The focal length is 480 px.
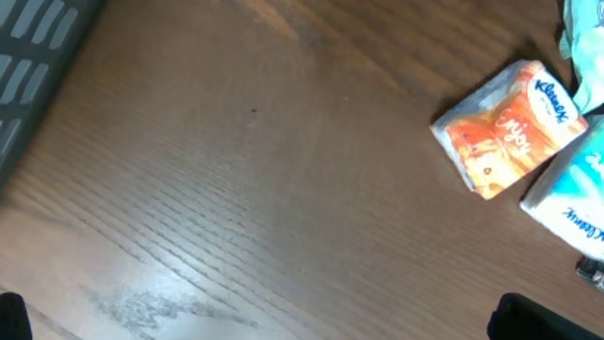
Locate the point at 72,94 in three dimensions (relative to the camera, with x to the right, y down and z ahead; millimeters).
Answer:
(-154, -50, 306)

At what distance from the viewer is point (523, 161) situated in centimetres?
28.9

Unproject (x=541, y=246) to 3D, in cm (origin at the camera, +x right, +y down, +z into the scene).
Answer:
(15.3, 4.9, 32.5)

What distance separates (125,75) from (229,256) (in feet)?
0.457

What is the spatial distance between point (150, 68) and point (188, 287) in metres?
0.149

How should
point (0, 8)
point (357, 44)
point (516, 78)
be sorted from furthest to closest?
point (357, 44), point (516, 78), point (0, 8)

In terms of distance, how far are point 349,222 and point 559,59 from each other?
16.9 centimetres

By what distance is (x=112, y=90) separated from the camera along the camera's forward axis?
1.007ft

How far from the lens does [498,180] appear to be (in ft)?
0.960

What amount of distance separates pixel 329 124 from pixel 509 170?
0.109 m

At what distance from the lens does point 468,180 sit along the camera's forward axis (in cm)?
29.8

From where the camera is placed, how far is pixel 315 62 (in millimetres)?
312

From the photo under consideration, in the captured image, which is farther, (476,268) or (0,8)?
(476,268)

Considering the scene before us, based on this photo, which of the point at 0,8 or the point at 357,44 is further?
the point at 357,44

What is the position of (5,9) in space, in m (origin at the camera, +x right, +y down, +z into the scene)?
(-0.129, -0.070, 0.193)

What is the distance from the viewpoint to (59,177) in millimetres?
309

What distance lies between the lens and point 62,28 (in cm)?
25.3

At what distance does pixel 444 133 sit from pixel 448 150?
0.012 meters

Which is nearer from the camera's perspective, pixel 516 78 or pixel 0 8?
pixel 0 8

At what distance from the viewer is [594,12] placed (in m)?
0.283

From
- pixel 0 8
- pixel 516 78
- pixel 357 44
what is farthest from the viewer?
pixel 357 44

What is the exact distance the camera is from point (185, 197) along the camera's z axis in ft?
1.028
